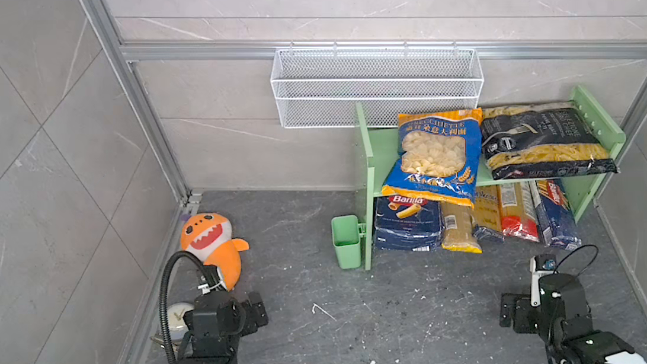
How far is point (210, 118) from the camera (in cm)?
110.9
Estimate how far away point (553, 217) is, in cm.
94.7
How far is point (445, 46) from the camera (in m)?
0.920
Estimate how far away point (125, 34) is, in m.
0.923
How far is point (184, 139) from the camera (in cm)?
112.7
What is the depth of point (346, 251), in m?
1.003
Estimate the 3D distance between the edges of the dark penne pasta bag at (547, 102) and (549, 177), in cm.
17.8
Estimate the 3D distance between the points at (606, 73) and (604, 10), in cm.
14.8
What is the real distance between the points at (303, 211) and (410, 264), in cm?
33.6
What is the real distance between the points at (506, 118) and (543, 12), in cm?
22.9
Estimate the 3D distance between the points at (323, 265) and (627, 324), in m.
0.710
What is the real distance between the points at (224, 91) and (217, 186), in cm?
33.8
